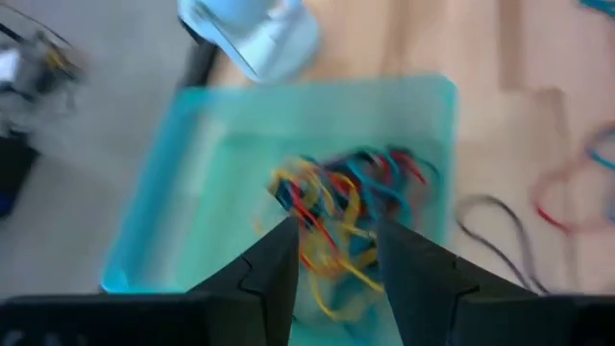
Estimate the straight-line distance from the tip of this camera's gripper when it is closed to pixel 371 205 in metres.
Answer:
0.126

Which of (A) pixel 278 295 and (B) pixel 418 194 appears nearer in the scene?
(A) pixel 278 295

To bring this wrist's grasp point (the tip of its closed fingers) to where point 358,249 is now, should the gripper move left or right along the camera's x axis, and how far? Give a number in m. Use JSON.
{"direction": "right", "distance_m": 0.024}

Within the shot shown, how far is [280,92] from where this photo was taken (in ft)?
0.865

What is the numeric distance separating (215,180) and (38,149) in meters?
2.495

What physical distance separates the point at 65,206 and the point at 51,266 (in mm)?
341

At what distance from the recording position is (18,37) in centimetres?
262.8

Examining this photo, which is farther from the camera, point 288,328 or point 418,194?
point 418,194

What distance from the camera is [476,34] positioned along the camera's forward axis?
28.2cm

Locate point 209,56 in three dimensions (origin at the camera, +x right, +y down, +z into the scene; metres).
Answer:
(-0.127, -0.151, 0.390)

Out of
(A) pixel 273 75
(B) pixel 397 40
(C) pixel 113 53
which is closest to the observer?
(B) pixel 397 40

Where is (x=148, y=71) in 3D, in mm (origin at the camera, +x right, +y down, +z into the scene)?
(-1032, -668, 1973)

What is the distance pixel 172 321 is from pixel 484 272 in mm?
62

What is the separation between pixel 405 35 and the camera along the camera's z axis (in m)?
0.311

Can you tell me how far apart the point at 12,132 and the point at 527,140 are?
305.3 cm

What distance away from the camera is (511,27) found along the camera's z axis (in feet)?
0.891

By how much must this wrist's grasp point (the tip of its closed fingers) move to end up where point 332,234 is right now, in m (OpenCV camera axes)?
(0.006, 0.023, 0.119)

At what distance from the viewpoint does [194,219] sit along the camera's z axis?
0.320m

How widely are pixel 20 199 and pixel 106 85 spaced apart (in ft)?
2.967

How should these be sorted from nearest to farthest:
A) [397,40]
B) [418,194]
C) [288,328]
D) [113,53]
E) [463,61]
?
[288,328], [418,194], [463,61], [397,40], [113,53]

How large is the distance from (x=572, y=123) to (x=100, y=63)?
272.7 centimetres

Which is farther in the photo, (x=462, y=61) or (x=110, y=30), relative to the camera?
(x=110, y=30)

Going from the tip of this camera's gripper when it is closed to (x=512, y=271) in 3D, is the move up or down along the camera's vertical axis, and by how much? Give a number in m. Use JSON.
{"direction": "down", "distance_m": 0.045}

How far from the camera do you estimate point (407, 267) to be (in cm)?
7.9

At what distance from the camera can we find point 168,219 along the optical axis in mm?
317

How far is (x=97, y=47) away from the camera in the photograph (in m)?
2.317

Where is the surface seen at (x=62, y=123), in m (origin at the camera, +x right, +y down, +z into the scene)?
(-1.691, -0.361, 2.106)
